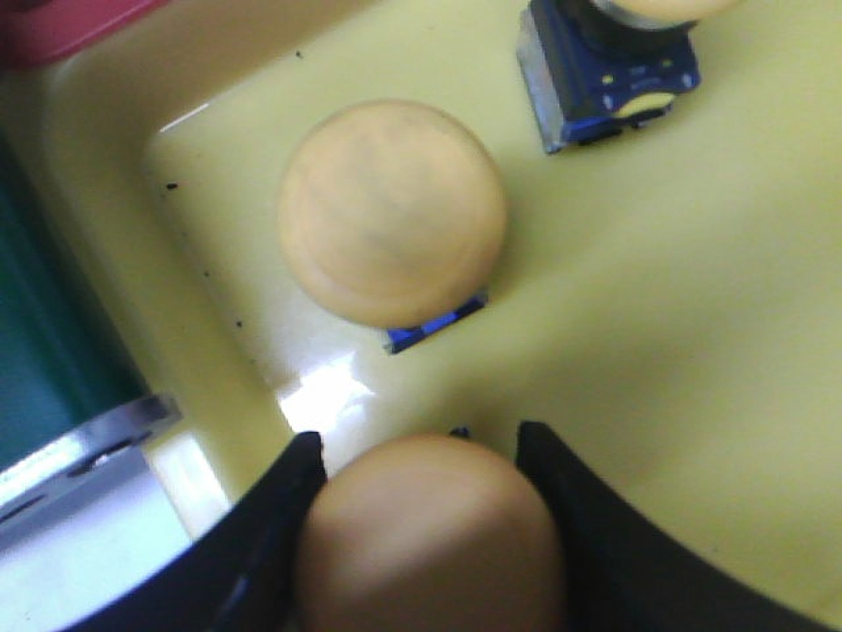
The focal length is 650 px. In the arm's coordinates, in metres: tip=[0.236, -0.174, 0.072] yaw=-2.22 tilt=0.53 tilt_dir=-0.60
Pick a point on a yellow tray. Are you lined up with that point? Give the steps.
Yellow tray: at (662, 321)
Where the gripper would land: (433, 478)
Gap right in the image: about 0.063 m
Gap up in the image: about 0.035 m
Image right, in the arm's axes = (cos(yaw), sin(yaw)) = (cos(-2.22), sin(-2.22)) = (-0.605, -0.797)
Image up, in the arm's axes = (-sin(yaw), cos(yaw)) = (0.797, -0.605)
Move = gap right * image right + gap up * image up = 0.063 * (-0.605, -0.797) + 0.035 * (0.797, -0.605) = (-0.010, -0.071) m
Goal = tip + move = (0.236, -0.174) + (-0.010, -0.071) = (0.226, -0.245) m
Length of the move = sqrt((-0.010)^2 + (-0.071)^2) = 0.072 m
Lined up (within 0.02 m)? 0.072 >= 0.02, so no
